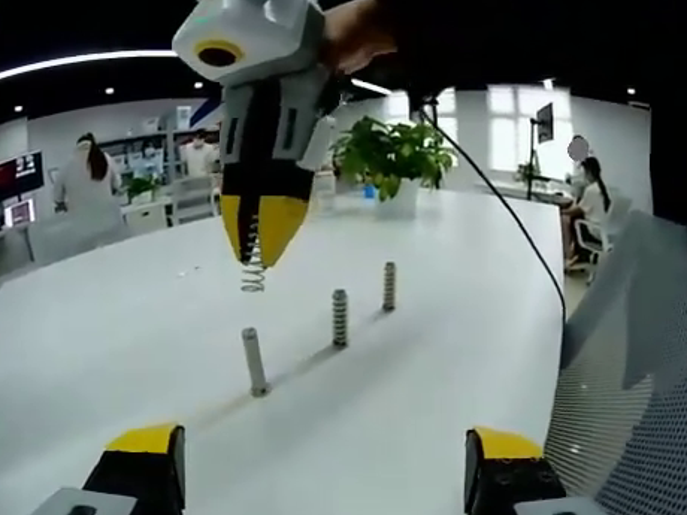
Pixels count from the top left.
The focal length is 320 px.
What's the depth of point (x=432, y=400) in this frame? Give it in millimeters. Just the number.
223
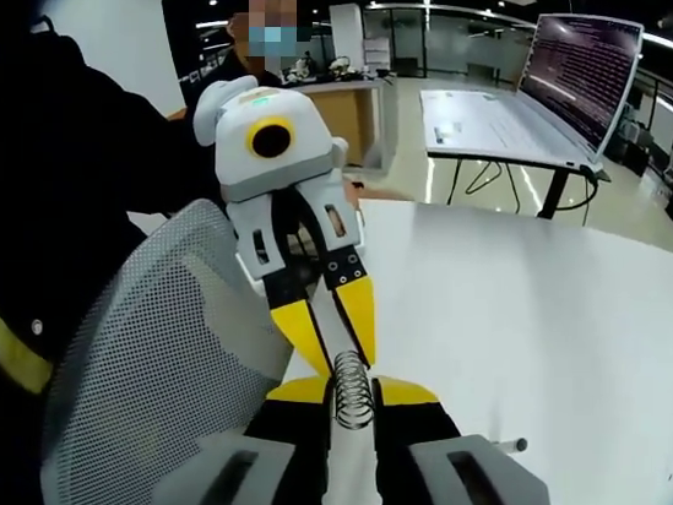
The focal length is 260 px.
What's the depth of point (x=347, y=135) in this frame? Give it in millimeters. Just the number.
1955
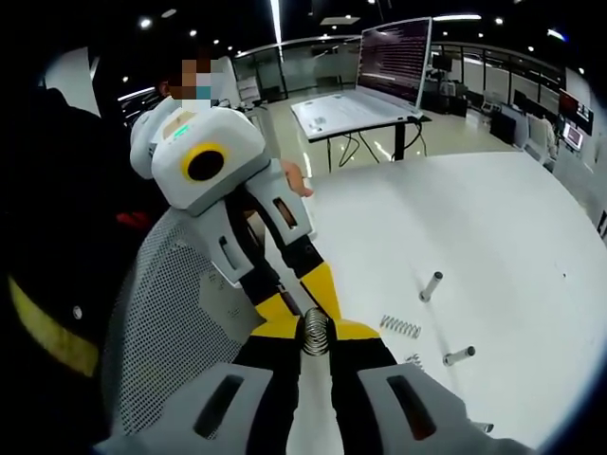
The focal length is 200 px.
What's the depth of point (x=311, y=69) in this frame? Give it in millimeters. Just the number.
3993
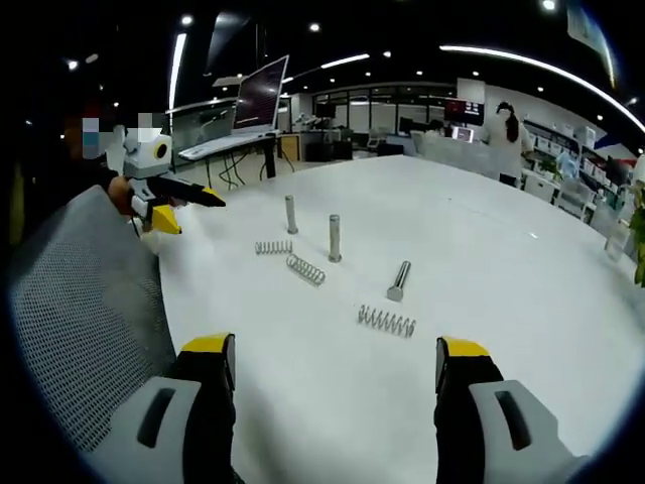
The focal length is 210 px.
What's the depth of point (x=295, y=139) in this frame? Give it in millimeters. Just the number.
4771
